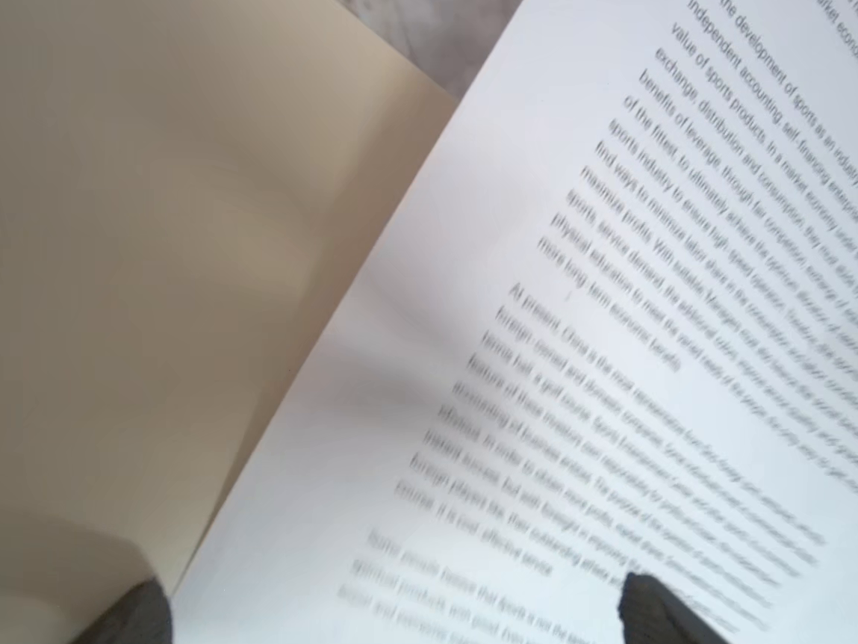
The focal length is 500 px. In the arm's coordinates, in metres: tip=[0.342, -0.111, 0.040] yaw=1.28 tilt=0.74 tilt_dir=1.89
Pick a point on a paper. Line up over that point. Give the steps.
Paper: pixel (771, 176)
Going straight down, the gripper lands at: (315, 553)
Gap right in the image ≈ 0.114 m
Gap up in the image ≈ 0.086 m
Image right, in the arm's axes = (cos(yaw), sin(yaw)) = (cos(1.28), sin(1.28)) = (0.287, 0.958)
Image up, in the arm's axes = (-sin(yaw), cos(yaw)) = (-0.958, 0.287)
Move = gap right × image right + gap up × image up = 0.114 × (0.287, 0.958) + 0.086 × (-0.958, 0.287) = (-0.050, 0.134) m
New position = tip + move = (0.342, -0.111) + (-0.050, 0.134) = (0.292, 0.023) m
Distance to move = √((-0.050)² + 0.134²) = 0.143 m
Lined up before the move (within 0.02 m)? 0.143 ≥ 0.02, so no
